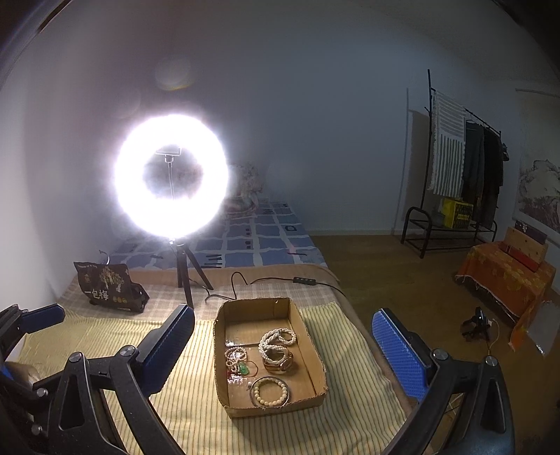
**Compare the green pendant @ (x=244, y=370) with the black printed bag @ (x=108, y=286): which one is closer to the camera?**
the green pendant

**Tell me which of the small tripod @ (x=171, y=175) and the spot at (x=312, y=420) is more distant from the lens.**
the small tripod @ (x=171, y=175)

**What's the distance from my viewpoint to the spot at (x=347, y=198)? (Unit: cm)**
187.8 cm

